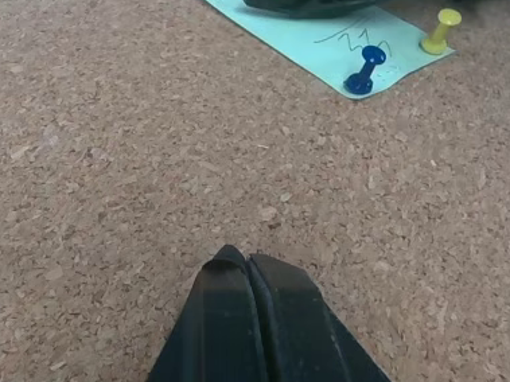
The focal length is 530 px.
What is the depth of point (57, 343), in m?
0.10
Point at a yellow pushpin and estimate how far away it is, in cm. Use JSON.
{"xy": [435, 43], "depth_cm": 16.7}
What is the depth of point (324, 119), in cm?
14.5
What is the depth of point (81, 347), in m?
0.10
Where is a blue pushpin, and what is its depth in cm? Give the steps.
Location: (357, 84)
Opposite edges: (354, 93), (379, 48)
Size in pixels = √((379 - 354)² + (93 - 48)²) = 51 px
True size ≈ 1.4 cm
Distance = focal length · true size / size in pixels = 530 · 1.4 / 51 = 14.5 cm
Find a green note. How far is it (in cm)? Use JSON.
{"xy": [327, 46], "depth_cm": 16.7}
